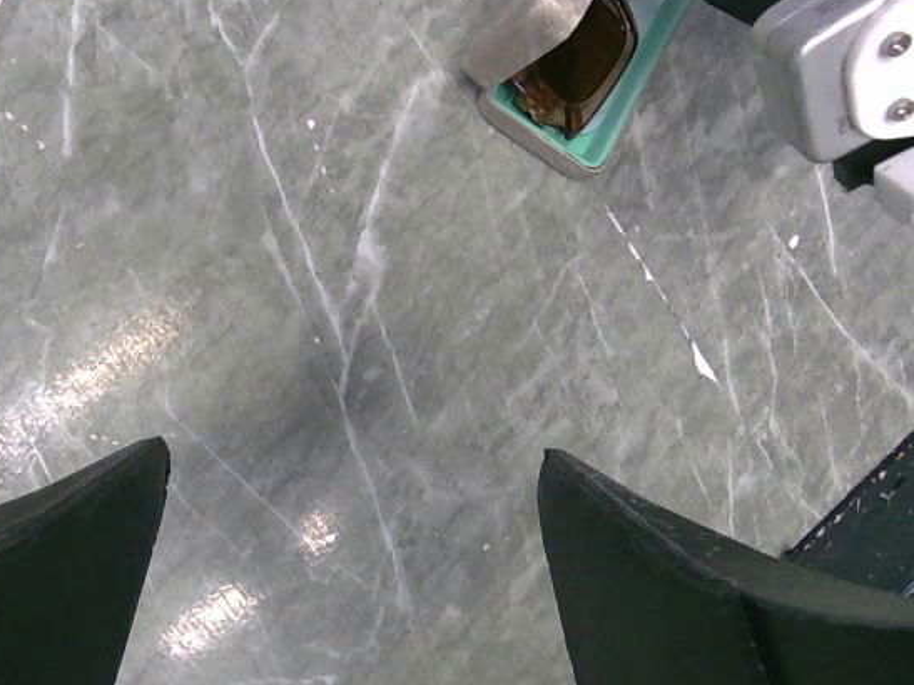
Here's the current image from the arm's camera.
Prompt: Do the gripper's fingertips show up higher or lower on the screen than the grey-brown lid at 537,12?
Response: In the photo, the gripper's fingertips appear lower than the grey-brown lid at 537,12.

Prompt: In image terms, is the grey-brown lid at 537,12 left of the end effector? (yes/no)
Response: No.

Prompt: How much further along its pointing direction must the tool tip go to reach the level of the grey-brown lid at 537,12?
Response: 173 mm along the approach axis.

